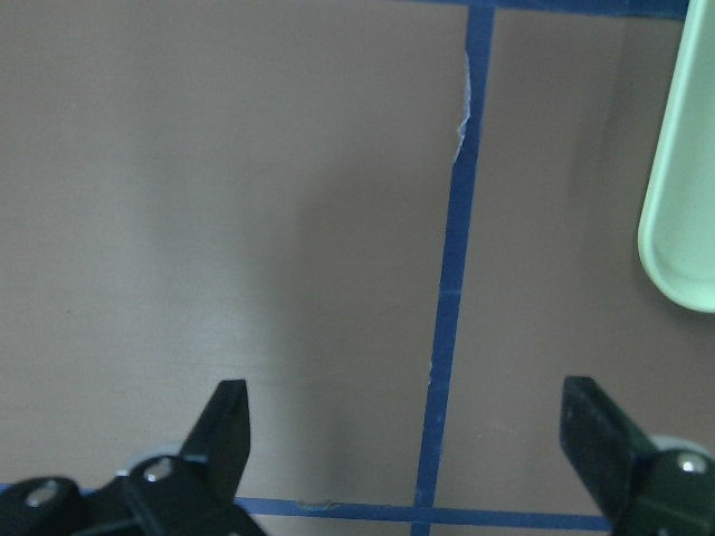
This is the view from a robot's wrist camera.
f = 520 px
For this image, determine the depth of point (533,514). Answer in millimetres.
Roughly 263 mm.
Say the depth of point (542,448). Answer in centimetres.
I'd estimate 25.1 cm.
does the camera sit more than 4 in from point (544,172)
yes
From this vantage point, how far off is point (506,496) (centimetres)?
I'd say 26.0 cm.
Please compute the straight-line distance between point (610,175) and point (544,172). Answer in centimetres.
roughly 2.7 cm
